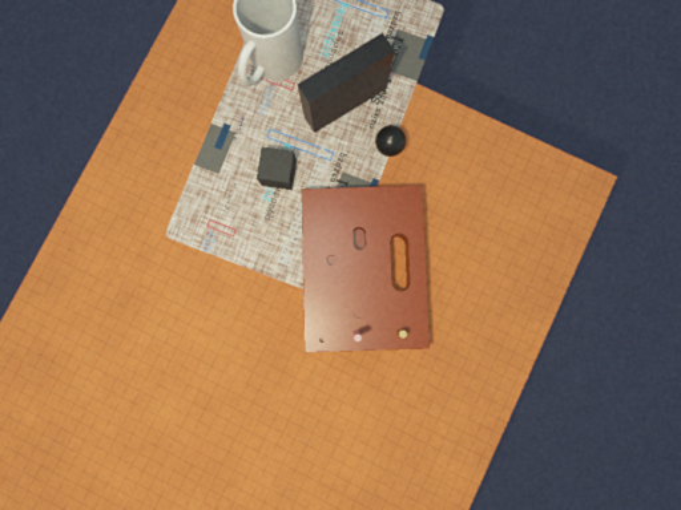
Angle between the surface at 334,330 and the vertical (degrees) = 90
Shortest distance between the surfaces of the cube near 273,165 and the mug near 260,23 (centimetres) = 7.9
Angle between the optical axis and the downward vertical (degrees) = 5
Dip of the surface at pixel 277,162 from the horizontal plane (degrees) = 0
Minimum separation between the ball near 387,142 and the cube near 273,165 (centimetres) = 10.3
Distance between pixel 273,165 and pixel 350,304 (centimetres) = 19.5
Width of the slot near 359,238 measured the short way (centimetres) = 1.6
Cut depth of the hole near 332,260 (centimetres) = 0.7
